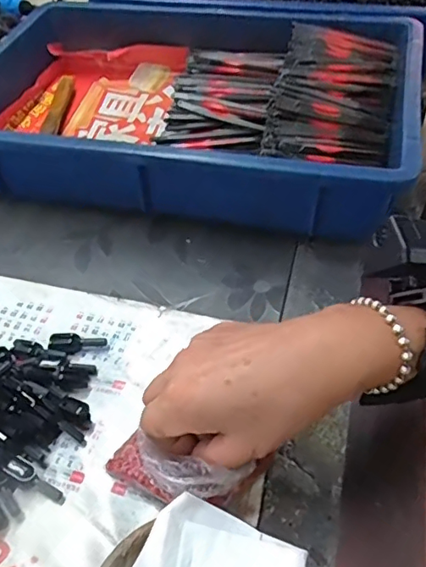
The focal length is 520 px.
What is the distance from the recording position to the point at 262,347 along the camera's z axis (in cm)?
26.8

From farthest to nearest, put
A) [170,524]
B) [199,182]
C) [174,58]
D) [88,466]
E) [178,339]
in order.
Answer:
[174,58] → [199,182] → [178,339] → [88,466] → [170,524]

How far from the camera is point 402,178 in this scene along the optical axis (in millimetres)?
387

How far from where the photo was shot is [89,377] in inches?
14.61

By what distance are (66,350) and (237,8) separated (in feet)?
1.502

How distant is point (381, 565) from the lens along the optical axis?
27.9 cm

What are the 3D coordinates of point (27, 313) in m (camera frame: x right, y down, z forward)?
(-0.149, 0.024, 0.414)

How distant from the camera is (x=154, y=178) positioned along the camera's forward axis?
446 millimetres

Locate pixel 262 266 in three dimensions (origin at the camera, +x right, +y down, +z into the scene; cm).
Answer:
(4.1, -1.4, 44.3)

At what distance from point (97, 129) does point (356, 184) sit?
1.048ft

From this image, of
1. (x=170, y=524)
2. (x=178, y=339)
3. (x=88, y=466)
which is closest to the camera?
(x=170, y=524)

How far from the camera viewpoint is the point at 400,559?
0.280m

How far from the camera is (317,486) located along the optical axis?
31.3 cm

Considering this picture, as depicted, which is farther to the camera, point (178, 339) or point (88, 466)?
point (178, 339)

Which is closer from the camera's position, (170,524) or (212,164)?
(170,524)

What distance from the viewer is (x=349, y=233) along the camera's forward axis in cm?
44.6

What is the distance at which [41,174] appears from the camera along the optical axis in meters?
0.478

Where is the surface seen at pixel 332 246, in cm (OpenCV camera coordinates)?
(10.0, -3.0, 45.3)

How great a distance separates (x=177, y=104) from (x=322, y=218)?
22.5cm

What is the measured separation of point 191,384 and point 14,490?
0.465ft

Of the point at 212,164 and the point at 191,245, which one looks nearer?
the point at 212,164

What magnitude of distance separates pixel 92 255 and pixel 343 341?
26.5 cm

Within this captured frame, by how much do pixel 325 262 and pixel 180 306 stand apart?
12.9 centimetres
